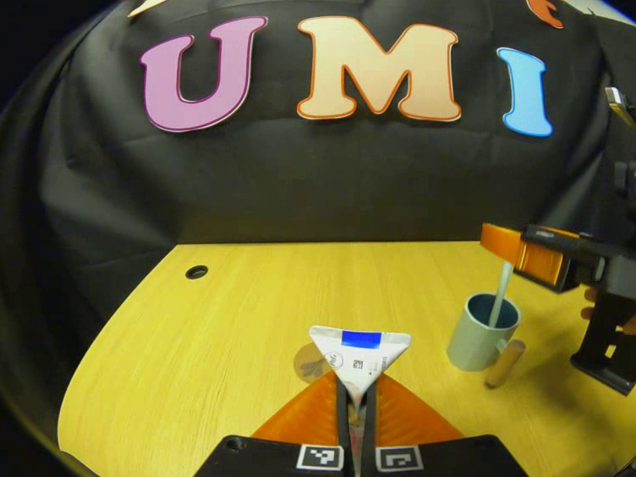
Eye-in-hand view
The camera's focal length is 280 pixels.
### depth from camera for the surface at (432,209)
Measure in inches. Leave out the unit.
23.6

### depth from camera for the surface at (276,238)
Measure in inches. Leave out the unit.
25.3

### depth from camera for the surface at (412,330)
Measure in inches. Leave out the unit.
14.8

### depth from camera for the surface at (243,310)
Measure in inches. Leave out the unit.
17.0

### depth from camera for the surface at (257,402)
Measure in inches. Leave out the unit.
10.4

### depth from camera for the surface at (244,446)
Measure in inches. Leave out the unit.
2.3

